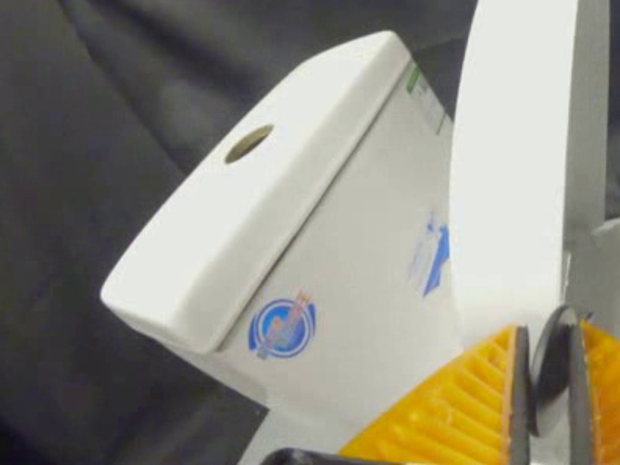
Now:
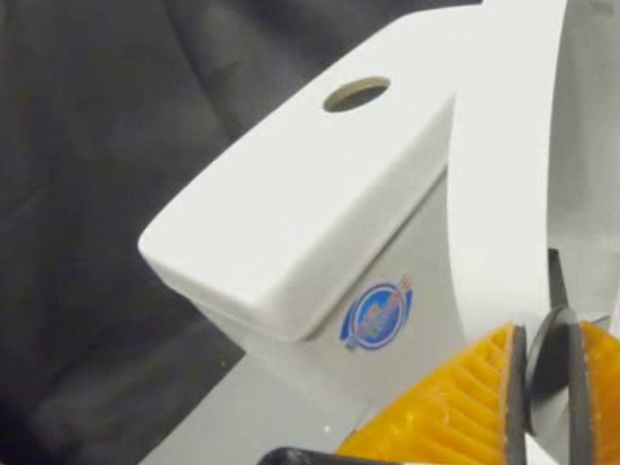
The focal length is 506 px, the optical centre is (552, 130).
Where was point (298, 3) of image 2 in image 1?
[244, 67]
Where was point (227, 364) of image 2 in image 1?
[261, 412]
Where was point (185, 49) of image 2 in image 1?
[154, 127]
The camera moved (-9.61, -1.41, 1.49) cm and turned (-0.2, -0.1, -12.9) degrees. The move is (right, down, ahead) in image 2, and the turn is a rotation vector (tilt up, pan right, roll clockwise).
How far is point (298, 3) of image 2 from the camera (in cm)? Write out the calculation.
In image 1: (244, 67)
Lens distortion: too large to triangulate
Depth ≈ 97.6 cm
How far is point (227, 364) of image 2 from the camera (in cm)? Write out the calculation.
In image 1: (261, 412)
Lens distortion: too large to triangulate
Depth ≈ 93.5 cm
